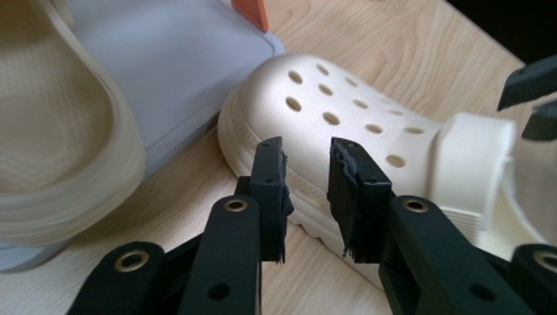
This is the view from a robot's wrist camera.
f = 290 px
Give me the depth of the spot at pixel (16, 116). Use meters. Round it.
I'd say 0.13 meters.

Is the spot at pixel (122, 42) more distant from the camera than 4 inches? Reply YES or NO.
YES

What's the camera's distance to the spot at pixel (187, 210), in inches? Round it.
Maybe 7 inches.

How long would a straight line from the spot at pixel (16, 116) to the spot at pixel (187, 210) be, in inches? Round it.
Somewhere around 4 inches.

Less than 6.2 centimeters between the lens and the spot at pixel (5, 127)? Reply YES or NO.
NO

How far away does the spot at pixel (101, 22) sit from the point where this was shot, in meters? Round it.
0.21 meters from the camera.

